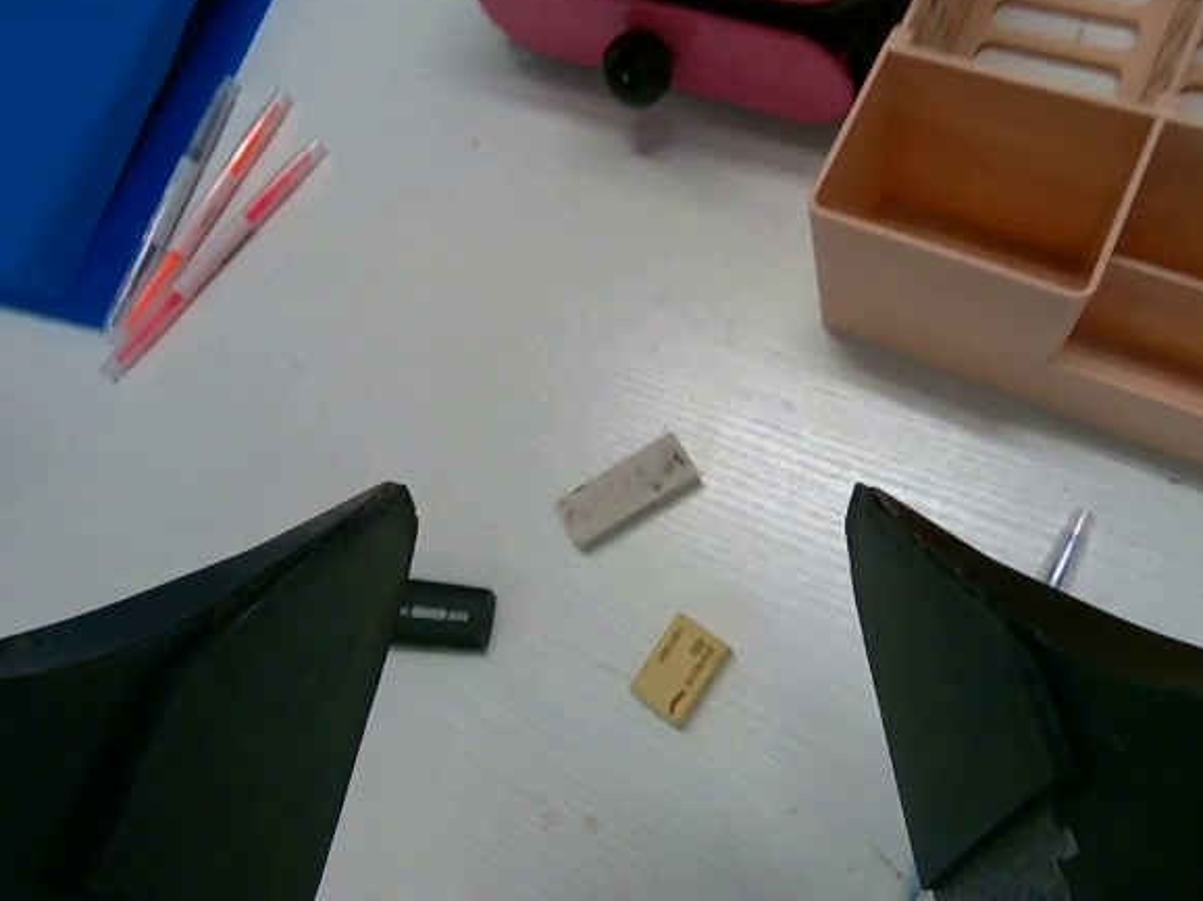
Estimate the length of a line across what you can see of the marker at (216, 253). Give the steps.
Physical span ≈ 15.4 cm
Opposite edges: (106, 374), (318, 142)
Span in pixels = √((318 - 106)² + (374 - 142)²) = 314 px
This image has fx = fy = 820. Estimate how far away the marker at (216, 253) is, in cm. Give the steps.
Distance = focal length · physical span / span in pixels = 820 · 15.4 / 314 = 40.2 cm
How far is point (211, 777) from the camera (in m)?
0.08
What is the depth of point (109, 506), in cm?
37.6
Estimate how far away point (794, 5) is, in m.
0.29
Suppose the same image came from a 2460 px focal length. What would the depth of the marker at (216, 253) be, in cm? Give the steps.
Distance = focal length · physical span / span in pixels = 2460 · 15.4 / 314 = 120.6 cm
